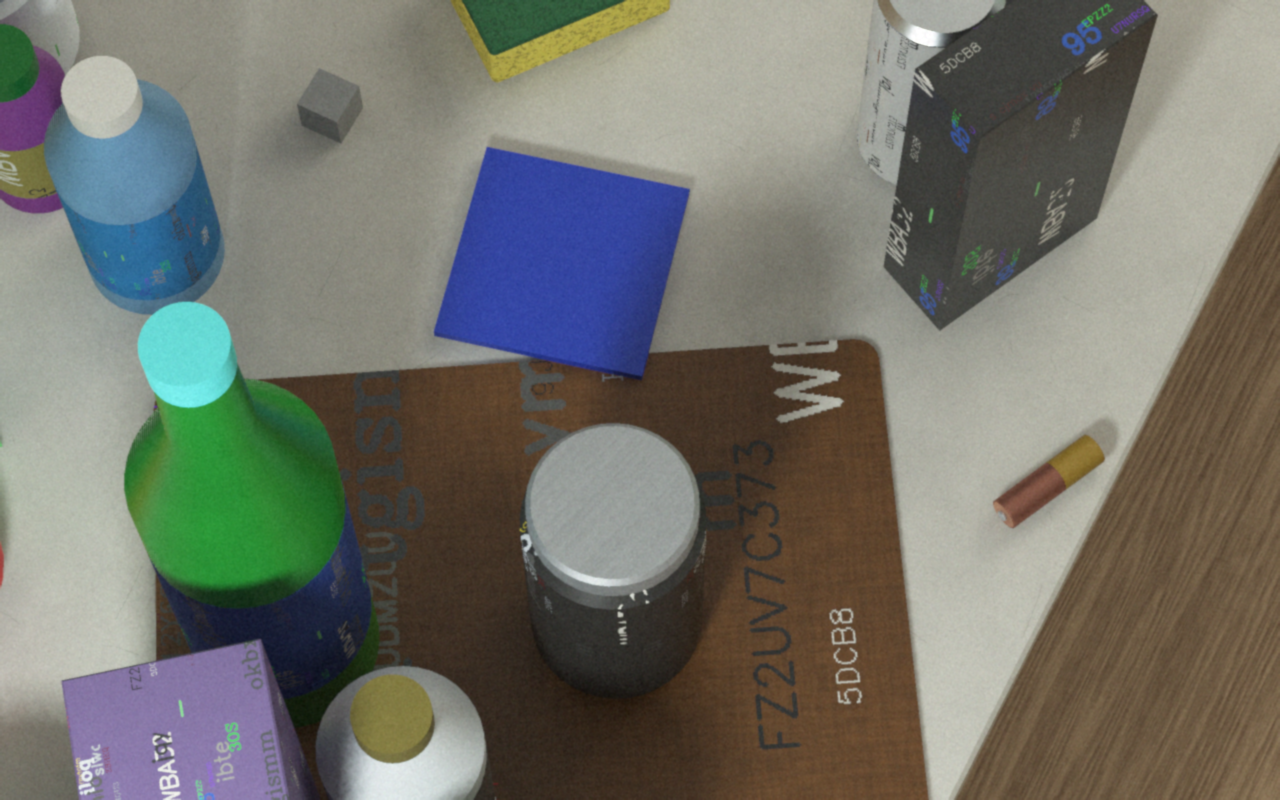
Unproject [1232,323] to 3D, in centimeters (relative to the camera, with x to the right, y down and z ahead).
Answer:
(39.1, -5.0, 200.2)

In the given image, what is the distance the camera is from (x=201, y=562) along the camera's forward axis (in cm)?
106.9

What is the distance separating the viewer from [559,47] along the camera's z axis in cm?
135.8

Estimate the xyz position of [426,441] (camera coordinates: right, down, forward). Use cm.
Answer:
(-9.1, 1.8, 129.2)

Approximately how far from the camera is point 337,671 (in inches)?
47.49

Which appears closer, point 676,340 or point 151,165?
point 151,165

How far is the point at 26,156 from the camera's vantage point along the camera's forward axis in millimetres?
1290

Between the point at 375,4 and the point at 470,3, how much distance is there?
0.191ft

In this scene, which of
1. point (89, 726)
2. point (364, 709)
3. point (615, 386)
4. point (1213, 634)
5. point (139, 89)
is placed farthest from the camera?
point (1213, 634)

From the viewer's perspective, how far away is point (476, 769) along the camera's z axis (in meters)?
1.14

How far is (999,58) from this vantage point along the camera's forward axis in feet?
3.82

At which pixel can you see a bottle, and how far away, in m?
(247,514), 1.054 m

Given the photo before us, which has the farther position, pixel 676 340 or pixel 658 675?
pixel 676 340

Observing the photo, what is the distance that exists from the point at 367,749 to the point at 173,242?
27.2cm

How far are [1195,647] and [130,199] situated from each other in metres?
0.92

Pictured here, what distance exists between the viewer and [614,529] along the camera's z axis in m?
1.13

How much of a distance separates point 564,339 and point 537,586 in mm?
175

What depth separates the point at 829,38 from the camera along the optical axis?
53.99 inches
